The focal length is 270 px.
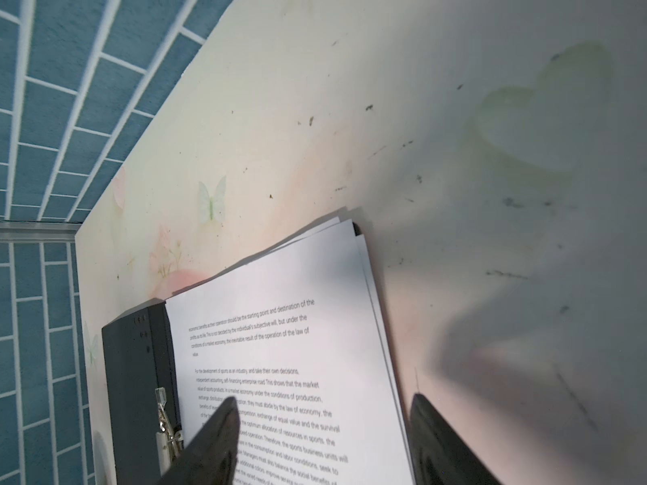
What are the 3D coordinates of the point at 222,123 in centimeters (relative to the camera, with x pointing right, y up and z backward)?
(-7.4, 8.1, -19.8)

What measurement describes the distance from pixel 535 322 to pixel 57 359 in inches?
30.05

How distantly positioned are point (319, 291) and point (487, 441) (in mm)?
84

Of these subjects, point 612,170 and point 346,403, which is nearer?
point 612,170

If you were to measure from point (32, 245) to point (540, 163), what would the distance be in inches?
31.19

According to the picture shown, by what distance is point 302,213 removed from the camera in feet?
0.486

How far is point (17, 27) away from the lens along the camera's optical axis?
0.673 feet

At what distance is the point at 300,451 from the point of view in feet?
0.475

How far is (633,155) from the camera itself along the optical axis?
74 mm

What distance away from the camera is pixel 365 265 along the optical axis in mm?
121

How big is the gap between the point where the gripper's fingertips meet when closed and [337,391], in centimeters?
4.1

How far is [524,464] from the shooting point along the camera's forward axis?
0.282 feet

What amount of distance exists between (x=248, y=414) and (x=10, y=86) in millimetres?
346

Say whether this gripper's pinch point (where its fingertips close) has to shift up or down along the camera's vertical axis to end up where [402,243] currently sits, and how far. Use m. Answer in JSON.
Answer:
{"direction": "up", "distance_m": 0.053}

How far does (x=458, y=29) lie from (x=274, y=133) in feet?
0.326

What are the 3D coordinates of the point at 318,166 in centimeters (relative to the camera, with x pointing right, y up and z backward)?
(-0.3, 3.6, -14.1)

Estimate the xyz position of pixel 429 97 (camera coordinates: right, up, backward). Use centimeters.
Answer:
(4.1, 5.2, -10.7)

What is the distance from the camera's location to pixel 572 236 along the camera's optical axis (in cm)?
8.1

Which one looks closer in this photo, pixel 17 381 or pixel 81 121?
pixel 81 121

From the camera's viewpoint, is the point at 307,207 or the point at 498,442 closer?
the point at 498,442

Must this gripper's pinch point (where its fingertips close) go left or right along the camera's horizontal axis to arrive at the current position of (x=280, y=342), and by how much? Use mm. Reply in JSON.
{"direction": "left", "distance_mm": 22}

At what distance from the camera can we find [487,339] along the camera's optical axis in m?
0.093

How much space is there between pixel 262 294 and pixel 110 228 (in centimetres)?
35.0

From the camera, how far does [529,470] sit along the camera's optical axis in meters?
0.085

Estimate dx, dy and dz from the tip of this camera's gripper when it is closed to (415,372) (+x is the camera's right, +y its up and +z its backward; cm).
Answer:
(4.0, 0.5, -1.5)

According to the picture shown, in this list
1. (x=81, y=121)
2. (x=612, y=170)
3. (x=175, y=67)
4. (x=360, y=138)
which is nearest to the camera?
(x=612, y=170)

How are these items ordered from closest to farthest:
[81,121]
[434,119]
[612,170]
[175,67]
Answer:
[612,170]
[434,119]
[175,67]
[81,121]
